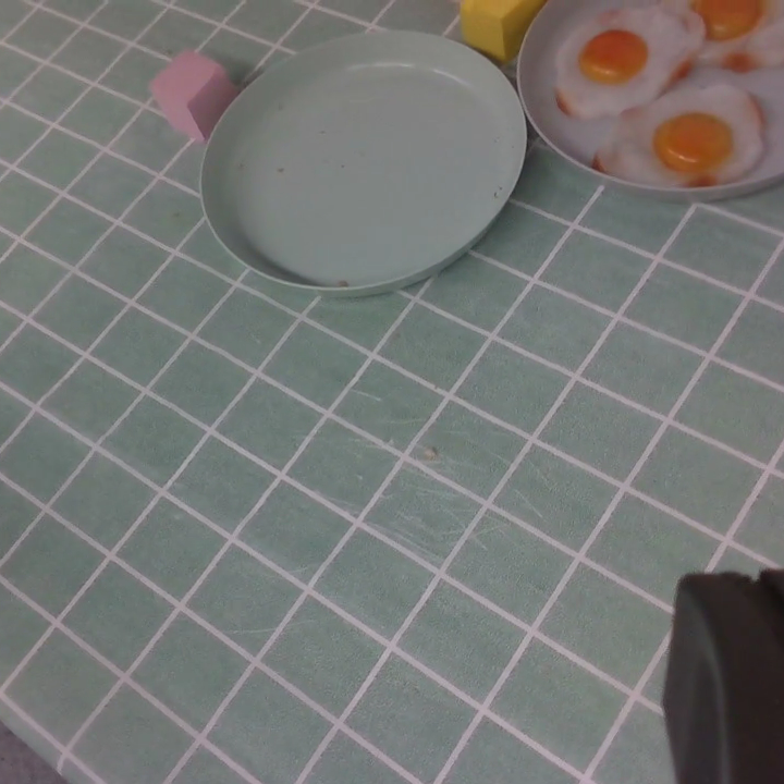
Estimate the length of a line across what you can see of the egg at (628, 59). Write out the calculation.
True span ≈ 7.8 cm
Edges: (557, 71), (698, 49)
Apparent span = √((698 − 557)² + (71 − 49)²) = 143 px
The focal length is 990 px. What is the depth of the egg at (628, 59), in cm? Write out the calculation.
Distance from the camera = focal length × true span ÷ apparent span = 990 × 7.8 ÷ 143 = 54.0 cm
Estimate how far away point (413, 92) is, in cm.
59.2
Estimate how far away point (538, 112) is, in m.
0.55
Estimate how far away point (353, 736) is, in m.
0.43
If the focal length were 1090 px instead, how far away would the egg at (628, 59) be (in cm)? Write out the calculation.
Distance from the camera = focal length × true span ÷ apparent span = 1090 × 7.8 ÷ 143 = 59.5 cm
